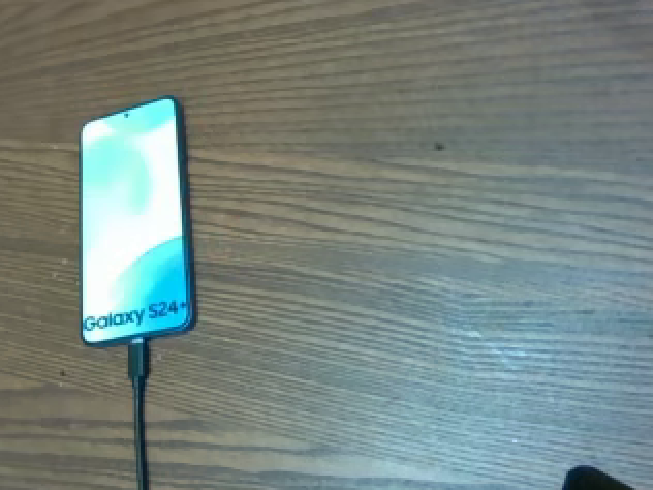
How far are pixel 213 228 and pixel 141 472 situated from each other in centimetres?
14.8

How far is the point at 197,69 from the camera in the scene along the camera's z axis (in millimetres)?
446

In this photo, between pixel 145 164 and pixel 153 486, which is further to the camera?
pixel 145 164

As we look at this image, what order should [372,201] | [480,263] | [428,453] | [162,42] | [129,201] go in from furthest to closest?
[162,42] → [129,201] → [372,201] → [480,263] → [428,453]

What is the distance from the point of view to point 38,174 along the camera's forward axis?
45.1 centimetres

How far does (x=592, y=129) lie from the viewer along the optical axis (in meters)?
0.369

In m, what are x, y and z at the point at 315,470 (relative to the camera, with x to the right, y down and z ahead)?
(-0.007, 0.116, 0.345)

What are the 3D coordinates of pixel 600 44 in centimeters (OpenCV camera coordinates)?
(14.5, -10.8, 38.3)

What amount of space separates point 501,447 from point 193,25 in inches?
12.97

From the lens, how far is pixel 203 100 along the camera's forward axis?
436 mm

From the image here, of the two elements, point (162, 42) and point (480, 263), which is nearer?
point (480, 263)

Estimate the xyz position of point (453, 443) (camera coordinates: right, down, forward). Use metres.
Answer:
(0.060, 0.096, 0.335)

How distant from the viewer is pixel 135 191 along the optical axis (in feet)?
1.368

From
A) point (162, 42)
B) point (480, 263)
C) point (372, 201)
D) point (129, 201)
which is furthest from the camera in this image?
point (162, 42)

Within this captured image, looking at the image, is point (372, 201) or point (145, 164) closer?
point (372, 201)

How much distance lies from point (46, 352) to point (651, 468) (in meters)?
0.333

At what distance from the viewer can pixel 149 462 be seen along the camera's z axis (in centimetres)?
36.6

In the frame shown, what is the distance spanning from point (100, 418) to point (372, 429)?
0.161 metres

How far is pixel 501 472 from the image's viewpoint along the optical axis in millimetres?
326

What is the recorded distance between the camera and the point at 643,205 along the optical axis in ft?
1.150

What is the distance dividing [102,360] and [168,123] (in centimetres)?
15.7

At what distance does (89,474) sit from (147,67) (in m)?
0.272

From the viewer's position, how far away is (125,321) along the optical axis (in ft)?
1.277
